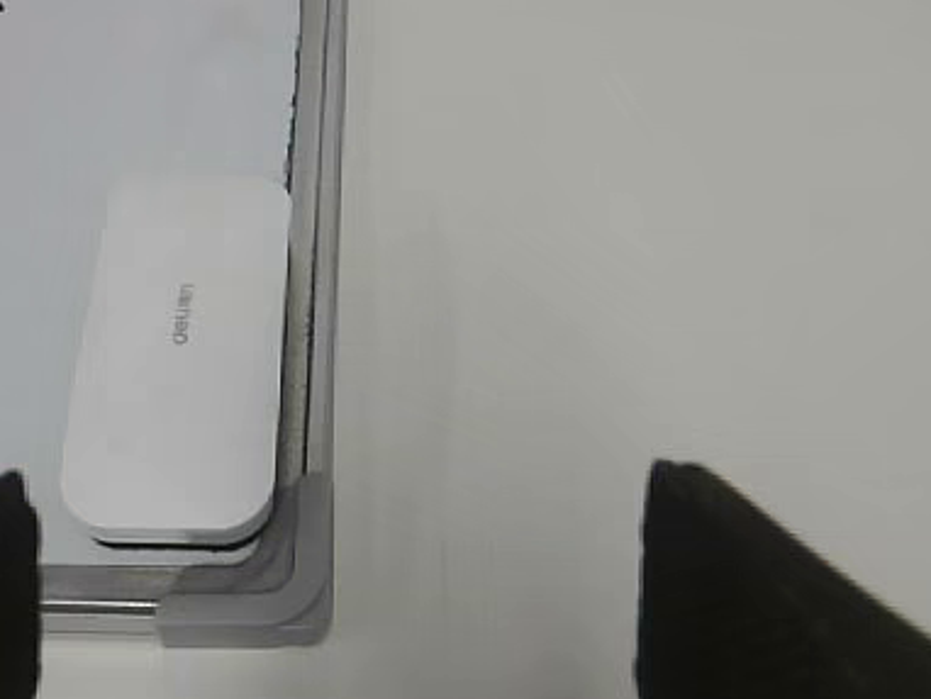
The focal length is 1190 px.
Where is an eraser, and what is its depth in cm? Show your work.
Pixel: (184, 359)
Edges: (79, 352), (281, 369)
Size in pixels = sqrt((281 - 79)**2 + (369 - 352)**2) = 203 px
Actual size ~ 6.2 cm
Distance from the camera = focal length * actual size / size in pixels = 1190 * 6.2 / 203 = 36.3 cm
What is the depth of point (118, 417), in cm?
34.5
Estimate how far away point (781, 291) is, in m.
0.41
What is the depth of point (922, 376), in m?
0.38
